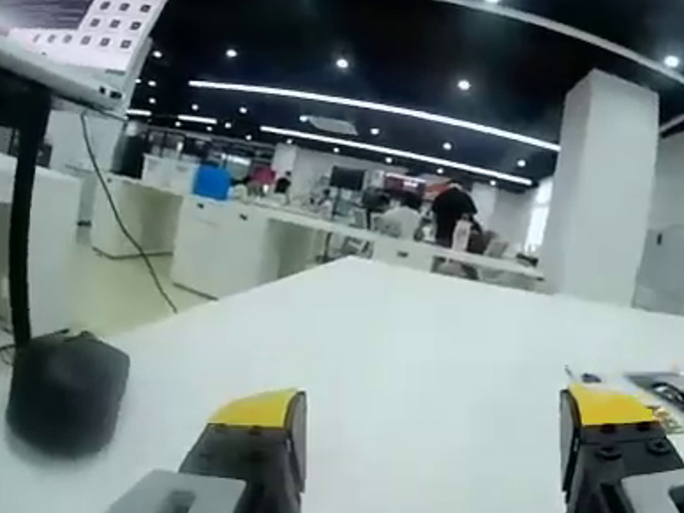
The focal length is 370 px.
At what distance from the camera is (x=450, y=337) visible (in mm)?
434

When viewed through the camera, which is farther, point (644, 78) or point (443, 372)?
point (644, 78)

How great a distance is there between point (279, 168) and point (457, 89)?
2.705 meters

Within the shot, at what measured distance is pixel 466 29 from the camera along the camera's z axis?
2.697 metres

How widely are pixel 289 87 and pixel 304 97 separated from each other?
0.870 feet

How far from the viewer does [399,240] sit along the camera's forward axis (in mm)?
2532

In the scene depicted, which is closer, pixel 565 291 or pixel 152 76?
pixel 565 291

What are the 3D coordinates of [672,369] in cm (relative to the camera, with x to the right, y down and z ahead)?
(42.7, 17.1, 33.8)

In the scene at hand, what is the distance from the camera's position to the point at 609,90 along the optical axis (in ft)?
7.482

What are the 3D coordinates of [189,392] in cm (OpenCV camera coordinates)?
(-9.5, 8.1, 20.1)

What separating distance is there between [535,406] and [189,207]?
114.67 inches

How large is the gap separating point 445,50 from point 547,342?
3.483 metres

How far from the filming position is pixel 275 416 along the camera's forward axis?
0.305ft

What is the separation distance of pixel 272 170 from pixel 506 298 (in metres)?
4.652

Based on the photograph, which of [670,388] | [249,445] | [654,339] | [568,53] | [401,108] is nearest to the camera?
[249,445]

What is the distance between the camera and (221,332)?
31.0cm

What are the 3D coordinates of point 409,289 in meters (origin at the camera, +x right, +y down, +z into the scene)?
(0.134, 0.068, 0.736)

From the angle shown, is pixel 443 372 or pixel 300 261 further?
pixel 300 261

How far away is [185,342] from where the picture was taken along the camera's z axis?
26.9 centimetres

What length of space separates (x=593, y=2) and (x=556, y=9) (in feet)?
1.025

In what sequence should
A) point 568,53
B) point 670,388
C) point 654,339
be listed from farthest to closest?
point 568,53 > point 654,339 > point 670,388

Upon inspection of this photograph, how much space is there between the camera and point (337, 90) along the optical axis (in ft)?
15.497

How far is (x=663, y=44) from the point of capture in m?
1.682
